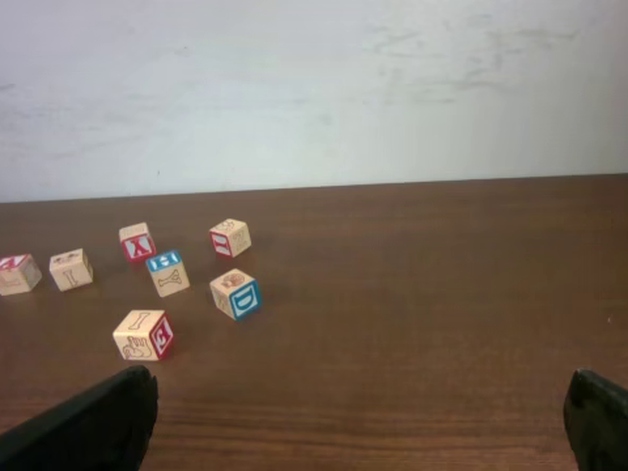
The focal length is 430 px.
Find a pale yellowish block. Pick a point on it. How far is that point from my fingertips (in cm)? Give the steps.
Where the fingertips would meet: at (357, 390), depth ≈ 9.5 cm
Pale yellowish block: at (69, 268), depth ≈ 44.0 cm
Ahead = object depth - fingertip depth = 44.0 - 9.5 = 34.5 cm
Right of the fingertips ≈ -30.1 cm
Down from the fingertips ≈ 0.1 cm
Distance = √(ahead² + right² + down²) = √(34.5² + (-30.1)² + 0.1²) = 45.8 cm
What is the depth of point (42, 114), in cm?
61.1
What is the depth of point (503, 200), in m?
0.561
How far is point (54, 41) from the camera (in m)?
0.560
